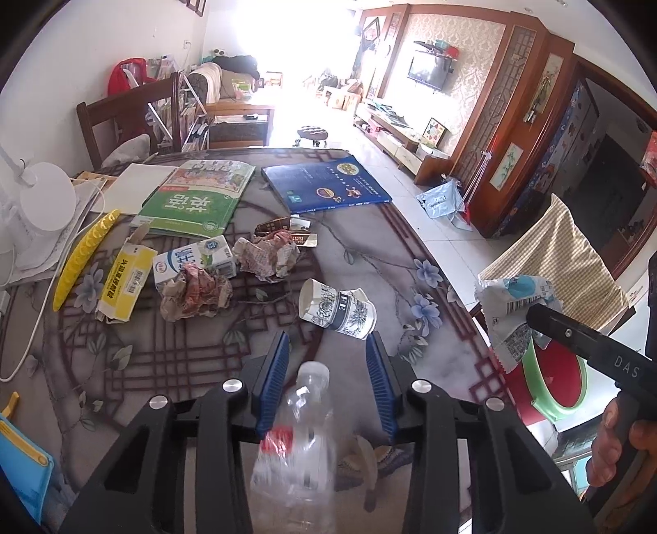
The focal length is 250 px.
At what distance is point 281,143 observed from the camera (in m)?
2.41

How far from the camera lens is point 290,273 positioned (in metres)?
0.36

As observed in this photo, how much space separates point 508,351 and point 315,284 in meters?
0.22

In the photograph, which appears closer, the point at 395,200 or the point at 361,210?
the point at 361,210

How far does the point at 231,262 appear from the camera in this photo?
0.31 m

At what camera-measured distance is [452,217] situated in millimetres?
2105

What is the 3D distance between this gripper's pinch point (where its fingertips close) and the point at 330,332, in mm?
191

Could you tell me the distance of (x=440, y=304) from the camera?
1.277ft

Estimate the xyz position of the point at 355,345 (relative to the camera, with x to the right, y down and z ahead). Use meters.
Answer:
(0.034, 0.087, 0.312)

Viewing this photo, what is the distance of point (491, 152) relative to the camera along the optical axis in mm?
1637

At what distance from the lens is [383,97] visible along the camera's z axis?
3164 millimetres

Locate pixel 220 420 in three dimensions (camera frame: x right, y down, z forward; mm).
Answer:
(-31, 41, 59)

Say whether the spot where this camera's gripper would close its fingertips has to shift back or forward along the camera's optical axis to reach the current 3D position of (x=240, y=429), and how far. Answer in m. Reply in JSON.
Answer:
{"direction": "back", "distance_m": 0.069}

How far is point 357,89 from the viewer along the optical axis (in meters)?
3.61

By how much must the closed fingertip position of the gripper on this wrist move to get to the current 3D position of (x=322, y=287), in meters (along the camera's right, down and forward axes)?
(-0.007, -0.023, 0.168)

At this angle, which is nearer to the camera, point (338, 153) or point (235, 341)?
point (235, 341)

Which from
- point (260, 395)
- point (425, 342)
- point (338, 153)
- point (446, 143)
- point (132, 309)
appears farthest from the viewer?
point (446, 143)

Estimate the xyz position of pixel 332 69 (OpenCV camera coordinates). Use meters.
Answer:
(0.072, -3.959, 3.608)

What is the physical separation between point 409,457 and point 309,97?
17.277 feet

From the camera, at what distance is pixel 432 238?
1865 millimetres

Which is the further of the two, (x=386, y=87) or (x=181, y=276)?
(x=386, y=87)

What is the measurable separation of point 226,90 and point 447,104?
256.5 cm

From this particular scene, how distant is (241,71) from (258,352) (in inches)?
136.84

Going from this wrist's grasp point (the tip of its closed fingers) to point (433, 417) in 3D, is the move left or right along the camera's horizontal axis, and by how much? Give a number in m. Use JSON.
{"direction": "right", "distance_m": 0.030}

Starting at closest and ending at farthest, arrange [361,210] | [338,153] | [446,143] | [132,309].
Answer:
[132,309] < [361,210] < [338,153] < [446,143]

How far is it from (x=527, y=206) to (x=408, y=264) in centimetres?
245.8

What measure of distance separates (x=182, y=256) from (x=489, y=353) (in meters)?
0.48
